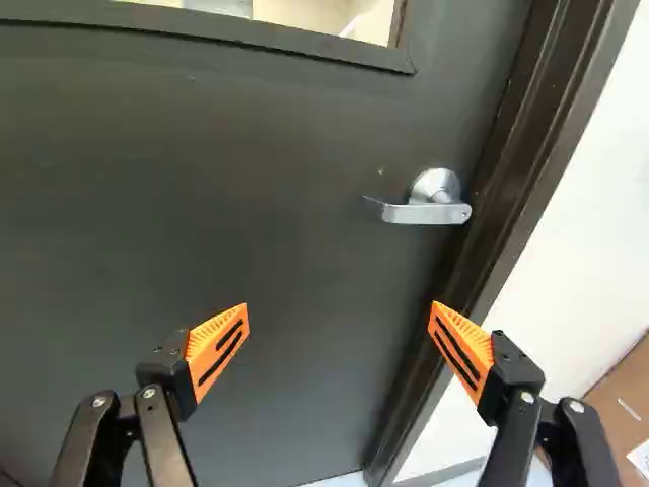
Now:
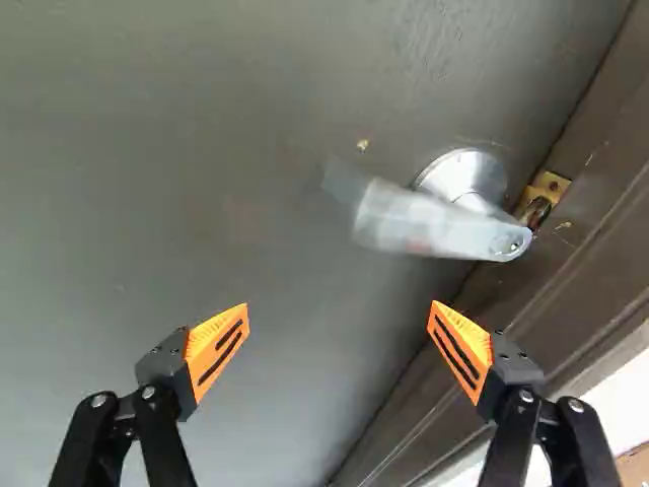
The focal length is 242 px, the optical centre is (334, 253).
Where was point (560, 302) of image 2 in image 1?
[482, 231]
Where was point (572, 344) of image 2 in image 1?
[491, 249]
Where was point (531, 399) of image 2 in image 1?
on the gripper
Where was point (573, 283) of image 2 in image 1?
[486, 219]
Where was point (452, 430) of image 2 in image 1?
hidden
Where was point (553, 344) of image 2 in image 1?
[483, 253]
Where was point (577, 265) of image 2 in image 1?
[485, 210]
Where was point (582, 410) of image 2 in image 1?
on the gripper
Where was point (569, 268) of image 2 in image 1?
[483, 213]
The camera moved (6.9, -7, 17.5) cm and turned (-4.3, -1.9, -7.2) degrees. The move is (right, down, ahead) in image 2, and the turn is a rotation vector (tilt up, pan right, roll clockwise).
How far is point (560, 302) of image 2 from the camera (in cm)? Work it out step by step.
Same point in image 1: (482, 231)
Lens distortion: small
Without the rotation = (482, 231) rotated by (4.3, 1.9, 7.2) degrees = (497, 232)
Parallax in y = 232 − 302 = -70 px
Pixels from centre = 232 − 253 = -21 px
Depth = (focal length × move down − pixels from centre × move ahead) / parallax = (242 × (-7) − (-21) × 17.5) / (-70) = (-1694 − (-367.5)) / (-70) = -1326.5 / (-70) = 18.9 cm
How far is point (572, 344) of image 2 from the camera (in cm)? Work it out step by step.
Same point in image 1: (491, 249)
Lens distortion: small
Without the rotation = (491, 249) rotated by (4.3, 1.9, 7.2) degrees = (503, 251)
Parallax in y = 251 − 344 = -93 px
Pixels from centre = 251 − 253 = -2 px
Depth = (focal length × move down − pixels from centre × move ahead) / parallax = (242 × (-7) − (-2) × 17.5) / (-93) = (-1694 − (-35)) / (-93) = -1659 / (-93) = 17.8 cm
